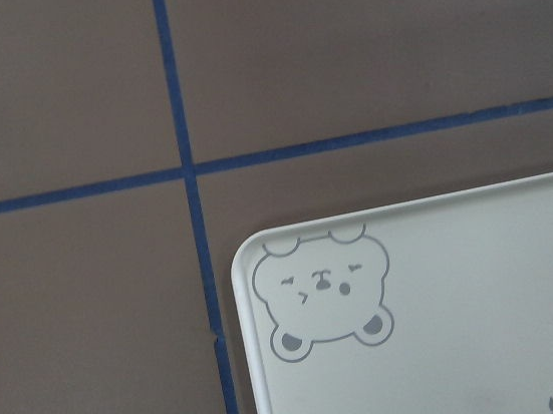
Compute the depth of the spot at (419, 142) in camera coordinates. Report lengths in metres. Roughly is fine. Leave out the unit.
0.39
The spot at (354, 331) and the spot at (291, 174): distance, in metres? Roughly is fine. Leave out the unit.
0.14
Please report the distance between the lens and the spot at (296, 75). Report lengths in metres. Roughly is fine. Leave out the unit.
0.38
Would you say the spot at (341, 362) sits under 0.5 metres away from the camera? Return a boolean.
True
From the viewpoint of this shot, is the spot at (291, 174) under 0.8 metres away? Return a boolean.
True
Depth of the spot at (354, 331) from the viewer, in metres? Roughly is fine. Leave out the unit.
0.38
